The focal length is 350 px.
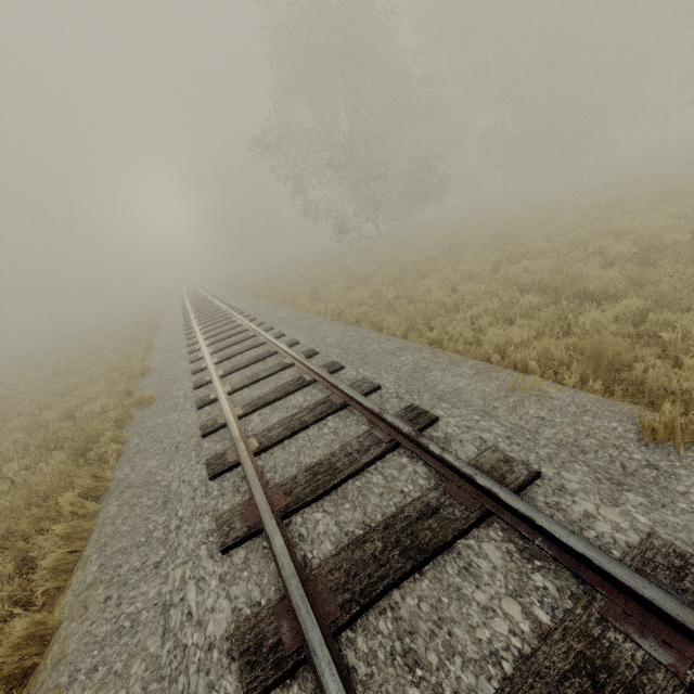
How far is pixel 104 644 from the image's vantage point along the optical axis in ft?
9.09

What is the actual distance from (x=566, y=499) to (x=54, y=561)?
5382 millimetres

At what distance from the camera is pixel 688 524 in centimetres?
218

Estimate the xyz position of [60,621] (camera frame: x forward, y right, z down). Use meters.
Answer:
(3.28, -2.71, 2.60)

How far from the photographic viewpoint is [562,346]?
5.25 m

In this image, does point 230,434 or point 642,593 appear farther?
point 230,434

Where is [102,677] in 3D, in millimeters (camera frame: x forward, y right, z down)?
(2539, -1789, 2416)

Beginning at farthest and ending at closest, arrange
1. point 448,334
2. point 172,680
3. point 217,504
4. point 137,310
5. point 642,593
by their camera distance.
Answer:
point 137,310 → point 448,334 → point 217,504 → point 172,680 → point 642,593

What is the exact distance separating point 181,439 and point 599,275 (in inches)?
333

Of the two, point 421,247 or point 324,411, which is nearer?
point 324,411

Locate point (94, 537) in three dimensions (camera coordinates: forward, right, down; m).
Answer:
(4.17, -3.03, 2.29)

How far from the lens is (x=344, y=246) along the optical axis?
34000 millimetres

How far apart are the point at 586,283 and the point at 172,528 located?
25.8ft

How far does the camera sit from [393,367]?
5.86 m

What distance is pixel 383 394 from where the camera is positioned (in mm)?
4801

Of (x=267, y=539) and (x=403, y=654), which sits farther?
(x=267, y=539)

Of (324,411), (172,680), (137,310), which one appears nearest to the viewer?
(172,680)

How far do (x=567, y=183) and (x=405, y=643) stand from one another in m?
31.2

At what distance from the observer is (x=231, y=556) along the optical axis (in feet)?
9.82

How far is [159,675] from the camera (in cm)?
243

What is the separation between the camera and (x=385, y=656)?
201cm
